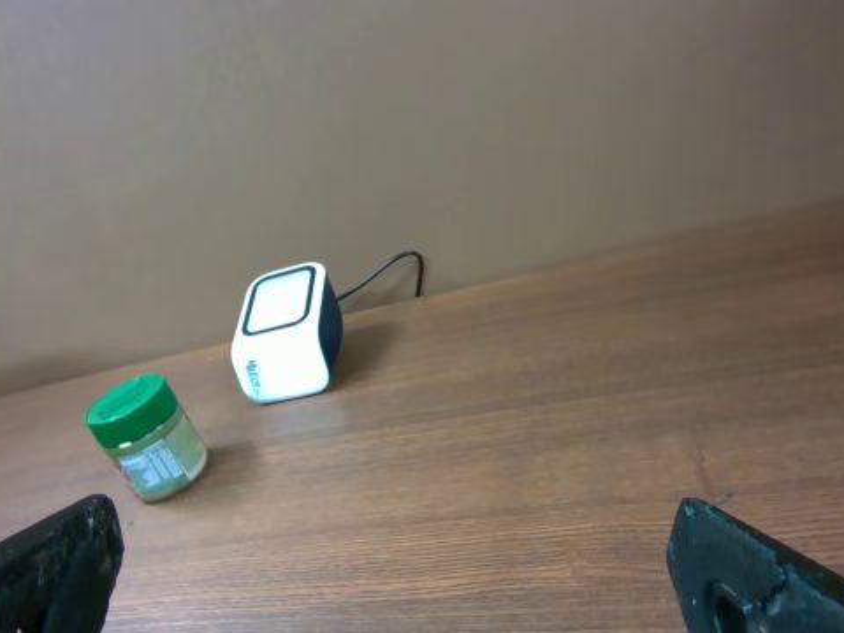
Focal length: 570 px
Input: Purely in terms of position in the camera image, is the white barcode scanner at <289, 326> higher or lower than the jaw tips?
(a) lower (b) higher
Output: b
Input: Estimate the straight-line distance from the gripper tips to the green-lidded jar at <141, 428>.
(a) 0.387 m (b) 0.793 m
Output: a
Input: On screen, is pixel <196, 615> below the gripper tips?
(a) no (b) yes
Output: b
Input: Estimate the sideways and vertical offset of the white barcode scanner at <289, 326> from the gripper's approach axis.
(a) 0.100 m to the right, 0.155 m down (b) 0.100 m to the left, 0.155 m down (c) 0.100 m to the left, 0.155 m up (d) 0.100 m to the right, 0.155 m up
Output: b
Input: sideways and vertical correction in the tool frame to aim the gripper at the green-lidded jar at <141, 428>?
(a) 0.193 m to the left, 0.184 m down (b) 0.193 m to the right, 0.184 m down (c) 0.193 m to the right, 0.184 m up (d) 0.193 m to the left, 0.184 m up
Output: a
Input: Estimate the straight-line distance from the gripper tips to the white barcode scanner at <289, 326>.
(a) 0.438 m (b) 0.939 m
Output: a
